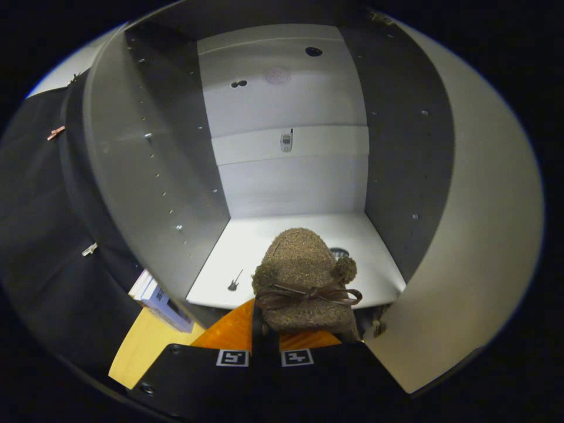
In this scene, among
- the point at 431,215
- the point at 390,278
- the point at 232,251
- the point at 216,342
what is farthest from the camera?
the point at 232,251

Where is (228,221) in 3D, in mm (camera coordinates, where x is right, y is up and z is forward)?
(-130, -28, 453)

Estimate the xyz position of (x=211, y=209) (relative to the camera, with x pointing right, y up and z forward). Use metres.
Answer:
(-0.143, 0.006, 0.375)

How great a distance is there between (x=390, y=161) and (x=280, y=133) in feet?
0.730

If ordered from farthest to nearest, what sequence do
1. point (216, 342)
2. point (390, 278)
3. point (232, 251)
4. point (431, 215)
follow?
point (232, 251), point (390, 278), point (431, 215), point (216, 342)

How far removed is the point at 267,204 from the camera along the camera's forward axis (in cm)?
45.0

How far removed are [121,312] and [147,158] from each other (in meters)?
1.015

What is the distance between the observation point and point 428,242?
0.183 meters

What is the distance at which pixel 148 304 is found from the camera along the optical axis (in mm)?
324

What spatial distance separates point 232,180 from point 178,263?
250 millimetres

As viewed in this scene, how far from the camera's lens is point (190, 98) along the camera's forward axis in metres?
0.287

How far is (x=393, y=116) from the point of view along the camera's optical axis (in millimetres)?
223

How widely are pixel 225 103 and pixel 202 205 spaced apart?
0.255m

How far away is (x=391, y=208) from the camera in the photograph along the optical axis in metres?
0.293

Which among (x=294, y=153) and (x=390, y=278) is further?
(x=294, y=153)

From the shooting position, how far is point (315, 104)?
33.1 cm

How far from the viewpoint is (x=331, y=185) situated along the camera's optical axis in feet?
1.364

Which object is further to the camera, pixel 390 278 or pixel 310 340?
pixel 390 278

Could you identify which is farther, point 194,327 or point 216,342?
point 194,327

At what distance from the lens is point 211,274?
292 mm

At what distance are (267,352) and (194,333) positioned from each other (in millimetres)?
568

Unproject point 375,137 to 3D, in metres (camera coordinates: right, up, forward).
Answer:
(0.182, 0.164, 0.313)

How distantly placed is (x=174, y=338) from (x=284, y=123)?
74.4 cm
